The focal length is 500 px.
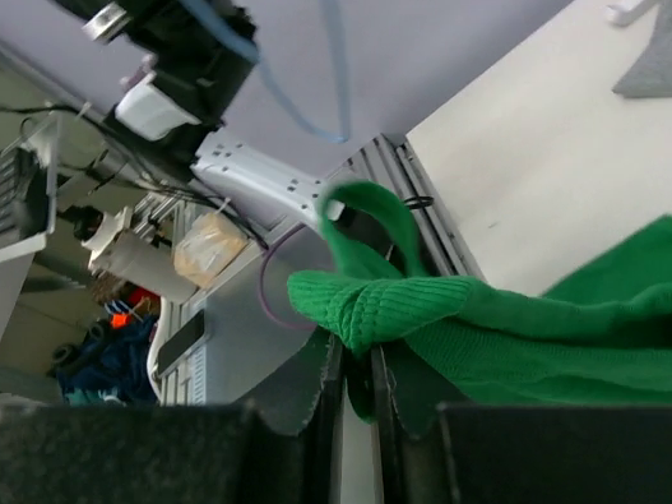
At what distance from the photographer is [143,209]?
151.3 cm

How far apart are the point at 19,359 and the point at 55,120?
7.915 ft

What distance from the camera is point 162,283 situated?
103.0 centimetres

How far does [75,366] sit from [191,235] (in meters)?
0.660

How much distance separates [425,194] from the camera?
747 millimetres

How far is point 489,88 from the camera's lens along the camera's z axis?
761 millimetres

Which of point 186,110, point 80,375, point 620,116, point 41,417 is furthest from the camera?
point 80,375

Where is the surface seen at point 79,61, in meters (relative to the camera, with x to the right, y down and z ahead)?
(-0.355, -0.264, 0.704)

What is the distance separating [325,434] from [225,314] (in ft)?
2.917

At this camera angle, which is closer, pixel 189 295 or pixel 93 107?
pixel 93 107

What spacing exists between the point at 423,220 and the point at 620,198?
258 millimetres

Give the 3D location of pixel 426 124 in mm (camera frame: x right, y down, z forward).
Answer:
(151, -212, 821)

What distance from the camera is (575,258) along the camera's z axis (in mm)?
527

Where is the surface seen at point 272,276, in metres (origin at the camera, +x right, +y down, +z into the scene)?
(-0.112, 0.043, 0.900)

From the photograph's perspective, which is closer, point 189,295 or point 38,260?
point 189,295

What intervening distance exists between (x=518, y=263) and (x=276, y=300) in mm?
427

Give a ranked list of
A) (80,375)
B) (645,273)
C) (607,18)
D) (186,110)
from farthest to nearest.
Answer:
(80,375)
(607,18)
(645,273)
(186,110)

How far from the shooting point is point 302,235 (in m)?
0.897

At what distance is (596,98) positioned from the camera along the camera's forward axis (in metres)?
0.613

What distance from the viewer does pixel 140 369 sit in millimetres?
1342

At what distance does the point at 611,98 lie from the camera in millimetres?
598

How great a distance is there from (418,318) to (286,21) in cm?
71.0

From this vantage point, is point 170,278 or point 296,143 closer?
point 296,143
